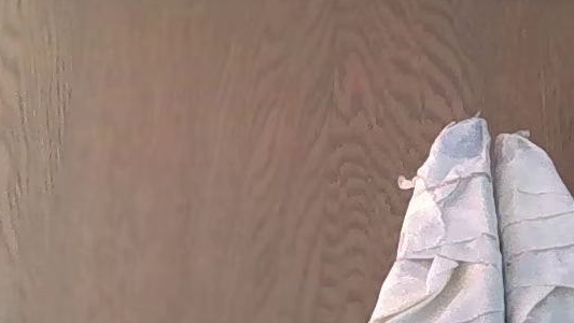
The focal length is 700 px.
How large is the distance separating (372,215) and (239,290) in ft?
0.459

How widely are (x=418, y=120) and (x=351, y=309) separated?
183 mm

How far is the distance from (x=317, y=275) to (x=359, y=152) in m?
0.119

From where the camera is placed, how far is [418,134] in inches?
25.15

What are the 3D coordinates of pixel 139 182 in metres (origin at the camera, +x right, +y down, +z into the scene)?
(-0.136, 0.020, 0.709)

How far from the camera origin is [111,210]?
0.712 metres

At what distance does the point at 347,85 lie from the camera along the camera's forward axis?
668 millimetres

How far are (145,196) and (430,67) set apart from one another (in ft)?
0.969

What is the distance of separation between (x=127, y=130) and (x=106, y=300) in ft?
0.533

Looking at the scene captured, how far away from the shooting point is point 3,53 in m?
0.770

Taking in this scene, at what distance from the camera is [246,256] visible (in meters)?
0.669

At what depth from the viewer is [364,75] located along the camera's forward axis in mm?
665

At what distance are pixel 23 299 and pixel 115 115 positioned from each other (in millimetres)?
196

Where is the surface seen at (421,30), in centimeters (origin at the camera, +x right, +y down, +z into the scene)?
(12.7, -12.3, 65.7)

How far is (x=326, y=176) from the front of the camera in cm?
65.9

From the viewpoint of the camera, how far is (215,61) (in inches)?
27.77

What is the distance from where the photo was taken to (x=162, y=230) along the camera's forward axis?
0.695 m

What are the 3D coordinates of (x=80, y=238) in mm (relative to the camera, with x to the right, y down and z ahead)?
(-192, 74, 718)
